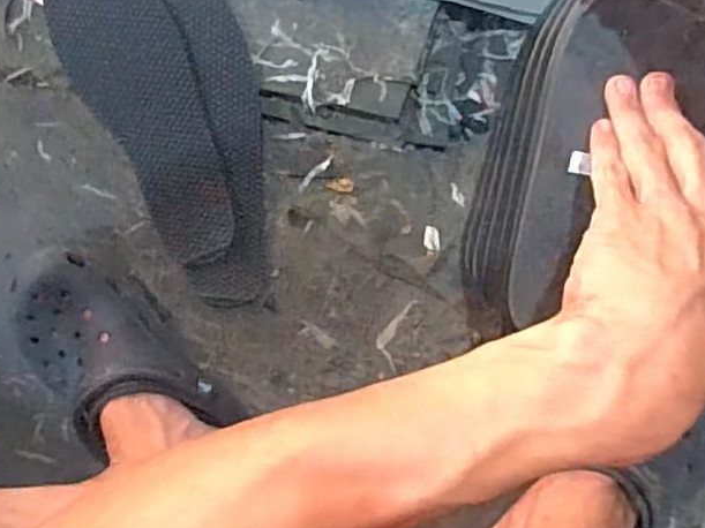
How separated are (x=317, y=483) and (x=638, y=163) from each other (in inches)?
8.78

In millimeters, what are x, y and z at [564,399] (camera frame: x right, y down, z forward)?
(78, 49, 278)

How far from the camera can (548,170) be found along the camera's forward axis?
403mm

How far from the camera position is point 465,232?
20.56 inches

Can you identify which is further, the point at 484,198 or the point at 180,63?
the point at 484,198

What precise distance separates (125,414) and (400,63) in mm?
314

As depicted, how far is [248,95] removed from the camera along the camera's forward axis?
1.576 feet

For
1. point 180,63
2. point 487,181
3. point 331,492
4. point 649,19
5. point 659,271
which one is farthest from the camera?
point 487,181

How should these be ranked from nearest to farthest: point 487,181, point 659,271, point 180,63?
1. point 659,271
2. point 180,63
3. point 487,181

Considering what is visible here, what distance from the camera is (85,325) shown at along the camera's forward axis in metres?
0.49

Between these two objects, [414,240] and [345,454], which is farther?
[414,240]

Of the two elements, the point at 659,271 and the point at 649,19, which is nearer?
the point at 659,271

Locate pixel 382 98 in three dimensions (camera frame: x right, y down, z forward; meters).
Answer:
(0.020, -0.121, 0.483)

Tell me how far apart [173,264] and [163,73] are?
0.493ft

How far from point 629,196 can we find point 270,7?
269mm

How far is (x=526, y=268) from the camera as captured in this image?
16.30 inches

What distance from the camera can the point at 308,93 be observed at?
478mm

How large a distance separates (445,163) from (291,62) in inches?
5.41

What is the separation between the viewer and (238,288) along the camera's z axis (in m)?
0.54

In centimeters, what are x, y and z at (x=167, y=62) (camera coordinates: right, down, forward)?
(-13.5, -14.8, 46.6)

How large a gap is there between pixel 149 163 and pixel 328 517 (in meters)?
0.32

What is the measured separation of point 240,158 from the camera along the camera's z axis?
49.8cm

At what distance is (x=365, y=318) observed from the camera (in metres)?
0.54
